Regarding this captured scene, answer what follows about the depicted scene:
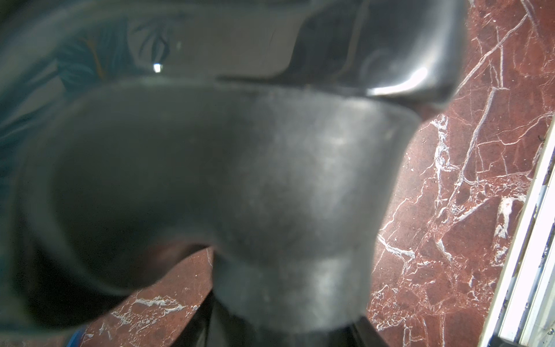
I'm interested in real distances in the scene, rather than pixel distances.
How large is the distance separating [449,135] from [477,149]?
43 mm

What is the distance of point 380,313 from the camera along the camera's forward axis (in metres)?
0.267

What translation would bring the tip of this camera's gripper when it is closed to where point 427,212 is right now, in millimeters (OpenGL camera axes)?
(206, 0, -170)

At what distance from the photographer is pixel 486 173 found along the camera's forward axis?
0.265m

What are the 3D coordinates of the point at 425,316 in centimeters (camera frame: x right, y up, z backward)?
(20.6, -18.7, -26.8)

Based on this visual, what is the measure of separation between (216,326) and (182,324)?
0.274 metres

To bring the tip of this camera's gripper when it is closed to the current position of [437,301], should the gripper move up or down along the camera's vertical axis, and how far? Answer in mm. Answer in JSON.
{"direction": "down", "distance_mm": 117}

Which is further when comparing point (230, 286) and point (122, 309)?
point (122, 309)

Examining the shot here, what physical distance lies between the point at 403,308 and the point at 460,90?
290mm

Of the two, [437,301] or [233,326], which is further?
[437,301]

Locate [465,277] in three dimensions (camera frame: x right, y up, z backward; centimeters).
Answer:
(26.1, -13.6, -26.7)

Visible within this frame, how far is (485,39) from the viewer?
0.261 m

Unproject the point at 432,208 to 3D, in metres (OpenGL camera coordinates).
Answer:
(0.214, -0.047, -0.265)

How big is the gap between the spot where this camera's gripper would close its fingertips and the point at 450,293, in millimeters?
314

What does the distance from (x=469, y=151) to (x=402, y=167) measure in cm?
9.5

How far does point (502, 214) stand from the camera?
0.872 feet

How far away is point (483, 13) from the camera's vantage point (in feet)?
0.855

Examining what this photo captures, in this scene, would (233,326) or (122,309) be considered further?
(122,309)

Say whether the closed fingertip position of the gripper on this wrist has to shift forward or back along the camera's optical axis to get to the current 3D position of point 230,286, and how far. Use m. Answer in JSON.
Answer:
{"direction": "back", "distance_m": 0.034}

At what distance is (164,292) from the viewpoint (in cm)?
26.5

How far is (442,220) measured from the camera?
0.266 meters

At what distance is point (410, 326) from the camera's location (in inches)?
10.56

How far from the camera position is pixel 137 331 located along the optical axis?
0.266m

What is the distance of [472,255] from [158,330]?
0.443m

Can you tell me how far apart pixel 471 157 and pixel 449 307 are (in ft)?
0.646
